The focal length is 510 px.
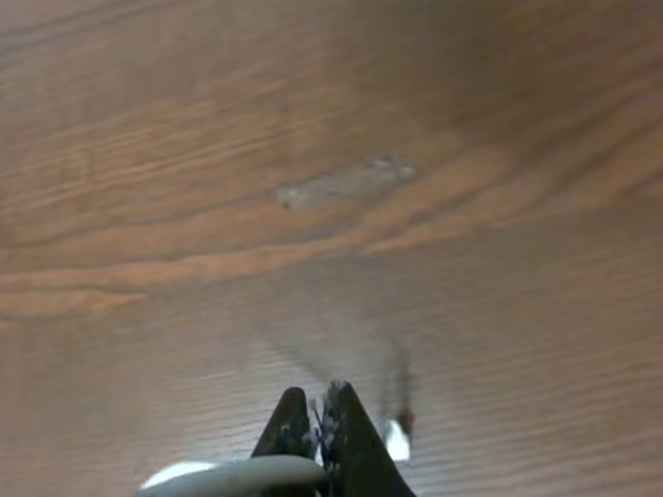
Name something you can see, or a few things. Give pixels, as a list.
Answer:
- white cord (217, 482)

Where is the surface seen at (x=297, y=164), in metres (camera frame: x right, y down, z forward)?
(-0.022, -0.052, 0.318)

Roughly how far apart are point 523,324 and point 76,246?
0.943ft

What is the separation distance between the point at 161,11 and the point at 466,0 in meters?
0.201

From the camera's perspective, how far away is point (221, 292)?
0.319 metres

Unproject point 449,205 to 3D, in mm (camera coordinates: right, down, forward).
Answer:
(67, -25, 300)

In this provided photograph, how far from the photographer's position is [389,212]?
0.305 metres

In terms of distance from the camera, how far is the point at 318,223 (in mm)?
312

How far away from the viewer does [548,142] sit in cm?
29.3

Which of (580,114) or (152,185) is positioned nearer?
(580,114)

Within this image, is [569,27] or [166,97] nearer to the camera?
[569,27]

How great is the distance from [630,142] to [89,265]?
1.106 ft

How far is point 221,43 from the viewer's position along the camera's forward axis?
13.19 inches

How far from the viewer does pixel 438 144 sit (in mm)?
304

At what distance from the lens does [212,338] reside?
318mm

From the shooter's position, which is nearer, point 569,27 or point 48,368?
point 569,27

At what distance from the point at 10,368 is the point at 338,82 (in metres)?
0.294

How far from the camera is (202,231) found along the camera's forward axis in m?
0.325
